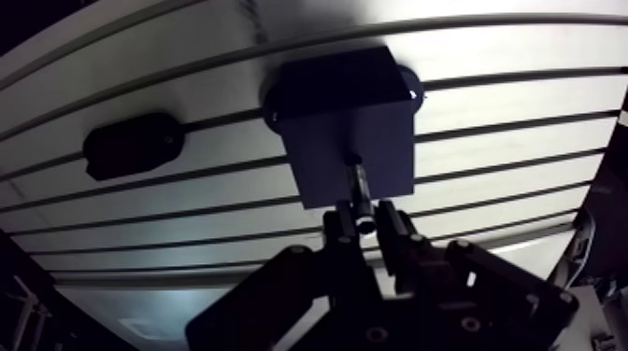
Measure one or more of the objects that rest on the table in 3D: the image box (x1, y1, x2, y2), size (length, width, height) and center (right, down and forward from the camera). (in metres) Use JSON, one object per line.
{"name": "black plastic part", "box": [83, 113, 185, 181], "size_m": [0.095, 0.040, 0.027], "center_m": [-0.150, -0.025, 0.269]}

